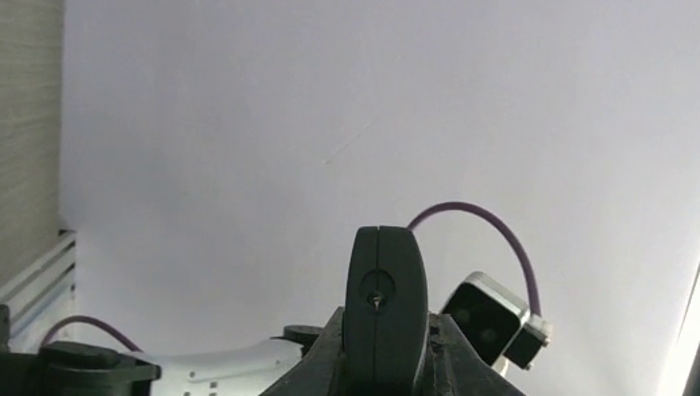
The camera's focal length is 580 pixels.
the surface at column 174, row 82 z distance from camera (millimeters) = 737
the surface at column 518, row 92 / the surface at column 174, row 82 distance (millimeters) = 442
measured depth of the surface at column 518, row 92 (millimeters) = 788
